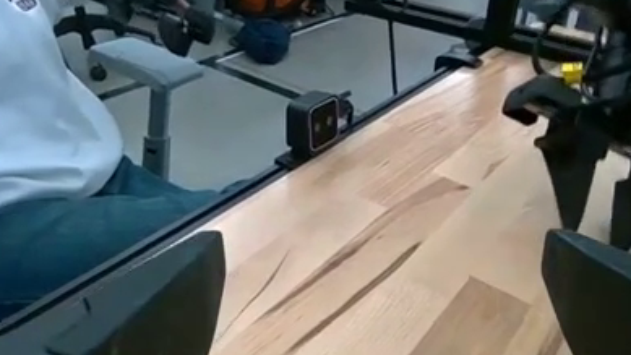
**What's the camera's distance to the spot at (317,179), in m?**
0.492 m

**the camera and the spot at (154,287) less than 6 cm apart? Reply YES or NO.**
NO

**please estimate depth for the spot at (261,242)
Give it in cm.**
41.4 cm

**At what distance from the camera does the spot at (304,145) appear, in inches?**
20.1 in

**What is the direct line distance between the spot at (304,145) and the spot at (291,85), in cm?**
239.4 cm

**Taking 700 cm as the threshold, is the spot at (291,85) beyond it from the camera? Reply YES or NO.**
NO

